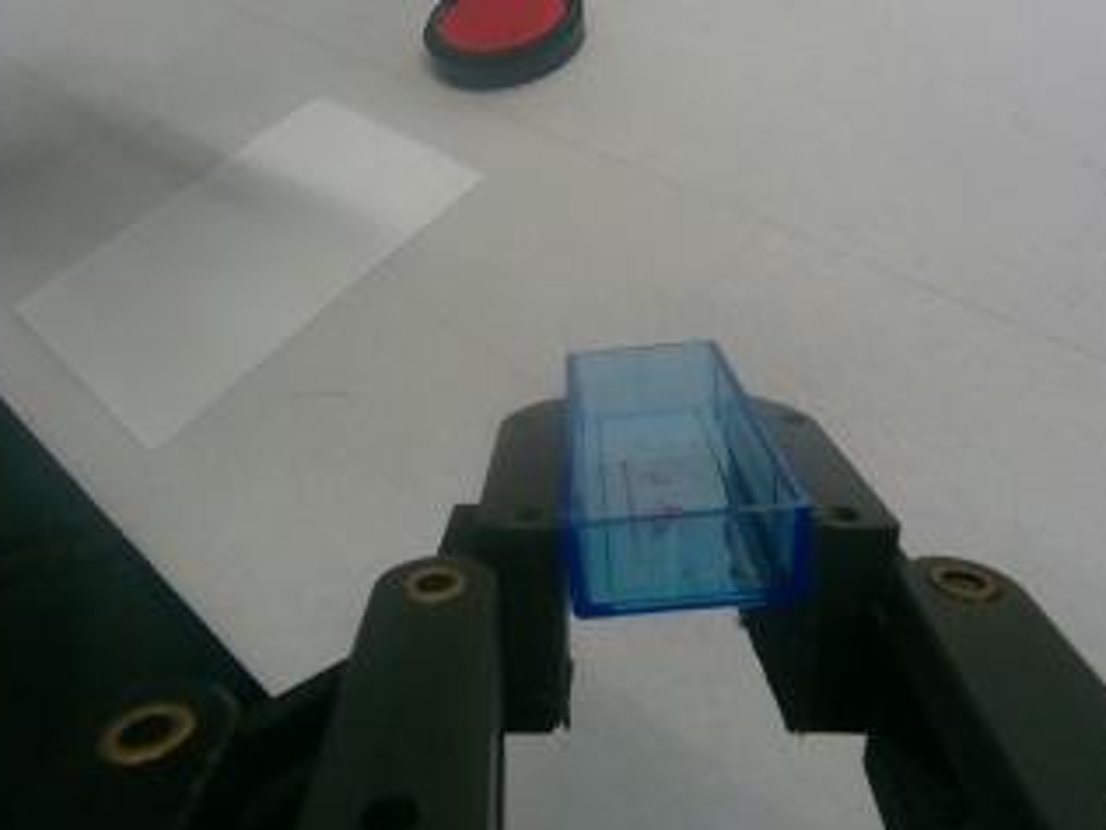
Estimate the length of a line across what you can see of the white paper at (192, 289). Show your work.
Real size: about 14.5 cm
Endpoints: (82, 381), (383, 131)
Size in the image = sqrt((383 - 82)^2 + (381 - 131)^2) = 391 px
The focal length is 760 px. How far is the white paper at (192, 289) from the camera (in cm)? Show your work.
Depth = focal length * real size / size in the image = 760 * 14.5 / 391 = 28.2 cm
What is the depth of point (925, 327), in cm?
21.6
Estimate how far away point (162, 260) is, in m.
0.28
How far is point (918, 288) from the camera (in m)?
0.22
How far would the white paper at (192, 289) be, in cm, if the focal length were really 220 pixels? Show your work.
Depth = focal length * real size / size in the image = 220 * 14.5 / 391 = 8.2 cm
